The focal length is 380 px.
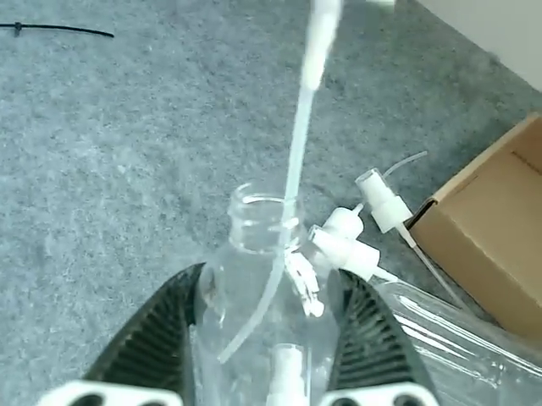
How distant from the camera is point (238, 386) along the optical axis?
0.114 meters

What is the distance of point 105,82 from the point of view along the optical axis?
0.306m

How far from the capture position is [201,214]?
25.4cm

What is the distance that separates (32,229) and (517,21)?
18.34 inches

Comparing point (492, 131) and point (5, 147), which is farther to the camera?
point (492, 131)

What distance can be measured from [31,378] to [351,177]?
233mm

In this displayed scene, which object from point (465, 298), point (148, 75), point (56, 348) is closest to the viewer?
point (56, 348)

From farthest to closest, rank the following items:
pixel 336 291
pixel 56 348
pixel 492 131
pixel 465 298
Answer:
pixel 492 131
pixel 465 298
pixel 56 348
pixel 336 291

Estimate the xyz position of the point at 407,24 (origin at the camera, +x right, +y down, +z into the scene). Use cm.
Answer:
(14.2, -19.8, 42.5)

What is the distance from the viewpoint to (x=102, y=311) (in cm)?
21.1

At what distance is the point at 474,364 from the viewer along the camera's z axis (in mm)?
226

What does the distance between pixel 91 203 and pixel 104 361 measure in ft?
0.621

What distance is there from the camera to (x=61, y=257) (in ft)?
0.734

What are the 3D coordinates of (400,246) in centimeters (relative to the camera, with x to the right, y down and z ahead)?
(8.4, 3.0, 26.6)

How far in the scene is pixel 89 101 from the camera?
11.51 inches

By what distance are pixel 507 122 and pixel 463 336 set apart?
226 millimetres

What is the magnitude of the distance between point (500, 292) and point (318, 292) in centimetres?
17.3

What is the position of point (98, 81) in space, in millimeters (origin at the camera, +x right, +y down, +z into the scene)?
(-145, -97, 306)

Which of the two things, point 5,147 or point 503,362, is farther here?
point 5,147

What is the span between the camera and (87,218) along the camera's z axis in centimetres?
24.0

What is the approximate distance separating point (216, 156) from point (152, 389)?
0.220 m

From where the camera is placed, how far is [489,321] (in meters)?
0.244

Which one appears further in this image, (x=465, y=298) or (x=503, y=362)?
(x=465, y=298)
